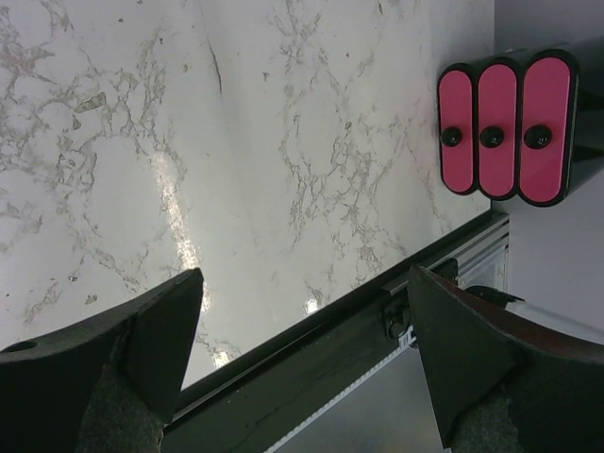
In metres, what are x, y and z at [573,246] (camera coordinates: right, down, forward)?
(0.516, 0.037, 0.709)

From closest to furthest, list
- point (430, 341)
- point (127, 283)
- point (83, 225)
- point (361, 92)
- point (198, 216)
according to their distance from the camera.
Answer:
point (430, 341) → point (83, 225) → point (127, 283) → point (198, 216) → point (361, 92)

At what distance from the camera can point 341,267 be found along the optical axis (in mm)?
510

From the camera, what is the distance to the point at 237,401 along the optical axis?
44.5 cm

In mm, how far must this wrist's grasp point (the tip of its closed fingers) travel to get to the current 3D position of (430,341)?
54

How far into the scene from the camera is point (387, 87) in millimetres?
492

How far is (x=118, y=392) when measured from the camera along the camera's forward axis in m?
0.08

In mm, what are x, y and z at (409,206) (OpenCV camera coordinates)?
(157, -34, 573)

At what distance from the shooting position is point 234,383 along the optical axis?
443 millimetres

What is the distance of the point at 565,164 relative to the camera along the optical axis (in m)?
0.45

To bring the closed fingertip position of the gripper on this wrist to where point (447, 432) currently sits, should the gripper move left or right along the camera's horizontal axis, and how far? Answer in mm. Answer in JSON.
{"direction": "right", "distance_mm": 43}

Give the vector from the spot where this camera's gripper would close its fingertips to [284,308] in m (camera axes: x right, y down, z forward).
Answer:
(-0.027, 0.082, 0.315)

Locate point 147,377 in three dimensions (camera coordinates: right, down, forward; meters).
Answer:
(-0.042, 0.040, 0.097)

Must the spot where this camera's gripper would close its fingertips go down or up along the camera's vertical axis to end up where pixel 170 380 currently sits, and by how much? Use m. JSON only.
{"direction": "down", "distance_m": 0.029}

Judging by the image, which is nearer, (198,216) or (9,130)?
(9,130)

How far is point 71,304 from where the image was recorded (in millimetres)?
317

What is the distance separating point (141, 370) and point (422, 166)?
54.3 cm

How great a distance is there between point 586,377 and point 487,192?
0.55 m

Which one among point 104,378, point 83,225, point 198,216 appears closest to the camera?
point 104,378

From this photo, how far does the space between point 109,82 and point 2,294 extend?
189mm

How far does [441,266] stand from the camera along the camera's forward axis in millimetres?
651

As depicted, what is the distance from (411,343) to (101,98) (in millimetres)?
582

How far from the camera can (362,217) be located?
1.689ft

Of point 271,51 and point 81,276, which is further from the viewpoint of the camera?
point 271,51

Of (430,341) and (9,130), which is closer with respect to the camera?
(430,341)

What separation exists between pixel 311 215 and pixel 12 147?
29.6cm

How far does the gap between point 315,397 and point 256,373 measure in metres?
0.12
